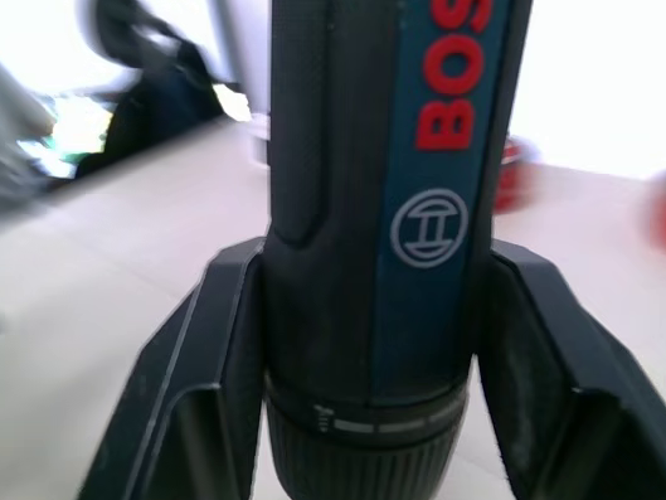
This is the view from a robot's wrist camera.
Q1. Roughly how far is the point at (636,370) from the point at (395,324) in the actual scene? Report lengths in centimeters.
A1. 3.1 cm.

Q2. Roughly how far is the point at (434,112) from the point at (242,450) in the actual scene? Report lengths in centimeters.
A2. 5.1 cm.

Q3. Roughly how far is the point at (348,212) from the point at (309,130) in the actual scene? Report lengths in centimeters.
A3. 1.2 cm.

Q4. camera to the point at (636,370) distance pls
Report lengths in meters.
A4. 0.063 m.

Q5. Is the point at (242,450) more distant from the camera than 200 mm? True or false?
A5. False.

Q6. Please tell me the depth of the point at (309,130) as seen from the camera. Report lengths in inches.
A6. 2.6 in.

